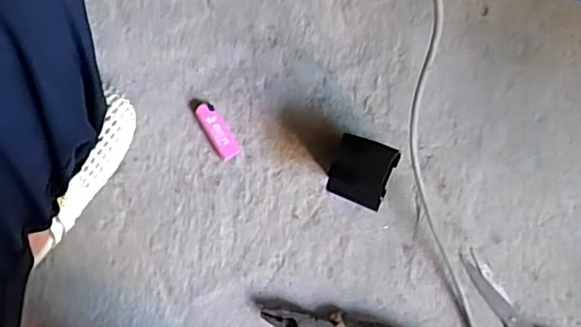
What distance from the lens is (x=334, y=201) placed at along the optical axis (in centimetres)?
64.0

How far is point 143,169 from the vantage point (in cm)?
64.2

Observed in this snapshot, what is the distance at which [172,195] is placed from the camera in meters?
0.643

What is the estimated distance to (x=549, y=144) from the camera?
0.631 metres

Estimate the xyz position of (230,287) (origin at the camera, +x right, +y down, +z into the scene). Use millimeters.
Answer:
(-63, 131, 639)

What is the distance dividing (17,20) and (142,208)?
1.349ft

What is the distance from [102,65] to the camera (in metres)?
0.645

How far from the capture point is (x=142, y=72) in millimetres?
648

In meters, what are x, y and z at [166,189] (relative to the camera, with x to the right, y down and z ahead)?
(-0.131, 0.027, 0.643)

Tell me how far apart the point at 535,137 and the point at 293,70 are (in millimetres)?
262

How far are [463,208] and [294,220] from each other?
7.01 inches

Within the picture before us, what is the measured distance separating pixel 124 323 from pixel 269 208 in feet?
0.637

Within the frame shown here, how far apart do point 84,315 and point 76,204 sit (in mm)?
123

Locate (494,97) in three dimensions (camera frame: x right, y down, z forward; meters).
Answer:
(0.212, -0.069, 0.632)

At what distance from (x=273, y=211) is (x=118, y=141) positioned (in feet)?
0.573

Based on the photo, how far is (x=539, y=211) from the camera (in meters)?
0.633

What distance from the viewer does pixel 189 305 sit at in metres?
0.638

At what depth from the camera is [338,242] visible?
2.095 feet
